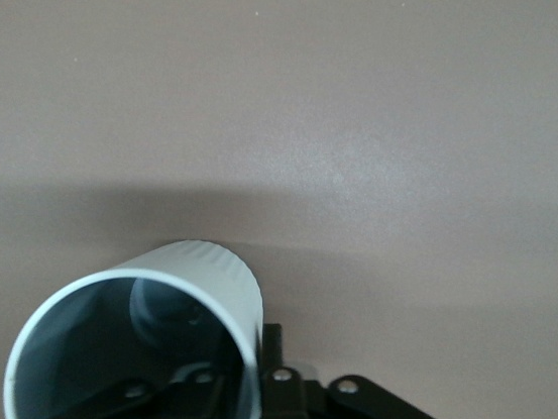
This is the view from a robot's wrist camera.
So how far away from us is point 557,138 in this picture? Use inches. Reply in plain English.

The camera depth at point 557,138 is 8.6 inches.

Quick one: depth of point 174,51? Use inches. Reply in plain English.

Judging by eye, point 174,51 is 8.2 inches from the camera.

Point 176,73 is how far from point 26,31? Use inches. Reply in plain English.

The vector from point 26,31 to point 176,73 has a length of 3.3 inches.

Report the depth value at point 532,30. Use inches. Reply in plain English.

Point 532,30 appears at a camera distance of 8.5 inches.

distance camera point 26,31
Use inches. Reply in plain English.

In this image, the depth of point 26,31 is roughly 8.1 inches.

depth of point 491,253
Use inches. Reply in plain English.

Point 491,253 appears at a camera distance of 8.7 inches.

Range to point 65,83? Use inches. Reply in plain English.

The depth of point 65,83 is 8.2 inches.

